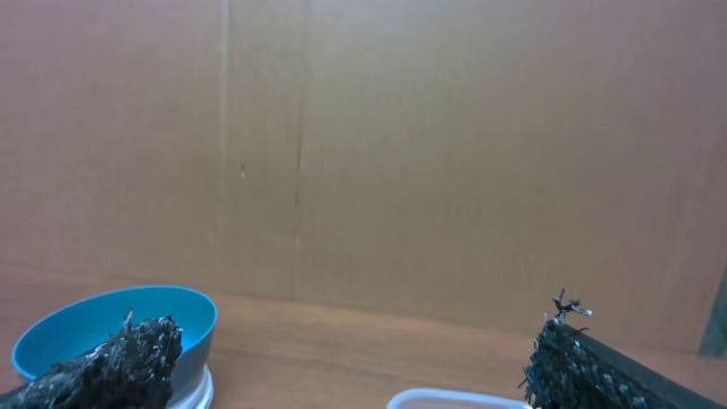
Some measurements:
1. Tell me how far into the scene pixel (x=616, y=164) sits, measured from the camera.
21.1 in
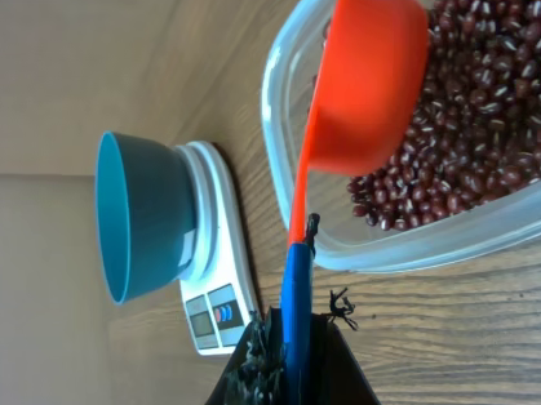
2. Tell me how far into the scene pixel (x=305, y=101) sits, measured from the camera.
8.3 in
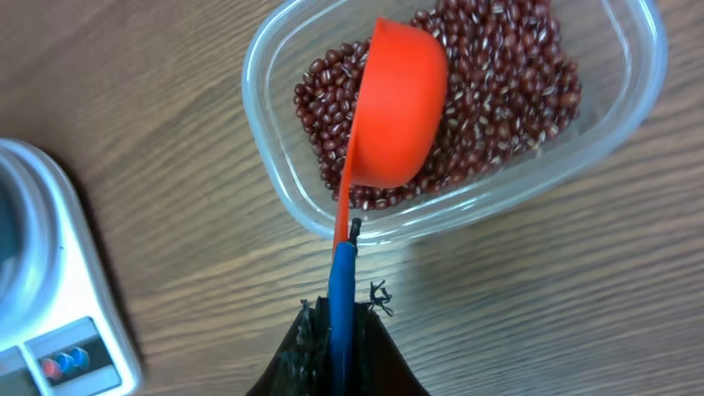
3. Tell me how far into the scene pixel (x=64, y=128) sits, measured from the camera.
11.2 in
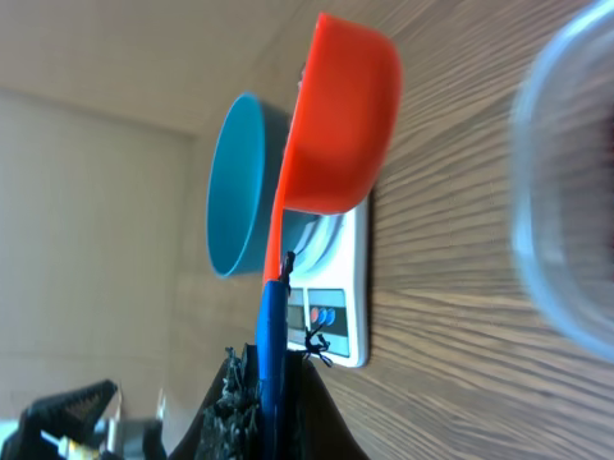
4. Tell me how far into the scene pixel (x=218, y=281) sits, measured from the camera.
28.9 in
